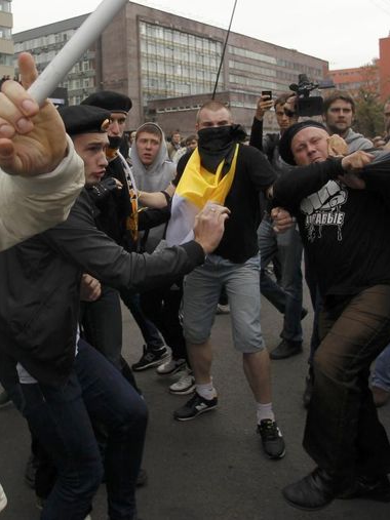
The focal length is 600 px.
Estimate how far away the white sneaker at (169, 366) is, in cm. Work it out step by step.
Edges: (156, 373), (184, 360)
True span across the line of sight ~ 22.9 cm
Apparent span = sqrt((184 - 156)**2 + (373 - 360)**2) = 31 px
Depth = focal length * true span / apparent span = 600 * 22.9 / 31 = 443.2 cm
